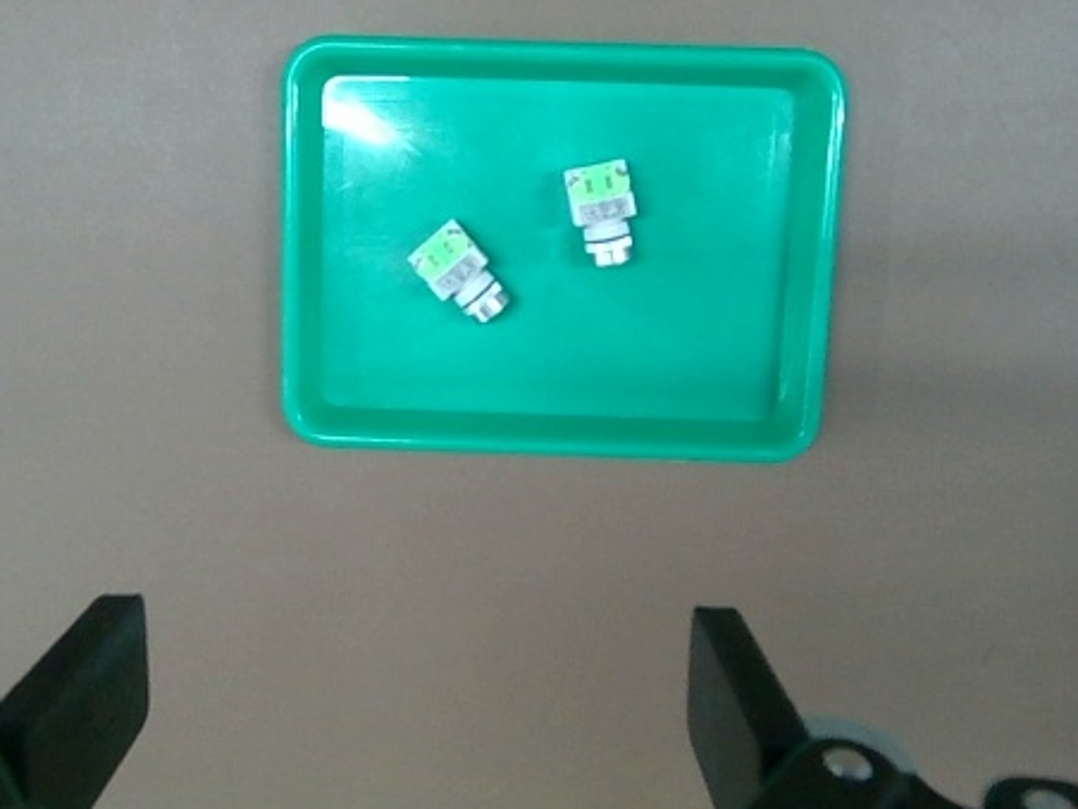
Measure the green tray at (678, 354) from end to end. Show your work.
True size ~ 33.7 cm
Edges: (285, 242), (834, 256)
Size in pixels = sqrt((834 - 285)**2 + (256 - 242)**2) = 549 px
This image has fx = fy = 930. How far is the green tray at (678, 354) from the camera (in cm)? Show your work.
Depth = focal length * true size / size in pixels = 930 * 33.7 / 549 = 57.1 cm
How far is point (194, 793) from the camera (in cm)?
65.3
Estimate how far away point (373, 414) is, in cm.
60.4
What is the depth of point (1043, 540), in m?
0.613
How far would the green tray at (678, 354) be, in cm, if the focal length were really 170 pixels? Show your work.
Depth = focal length * true size / size in pixels = 170 * 33.7 / 549 = 10.4 cm
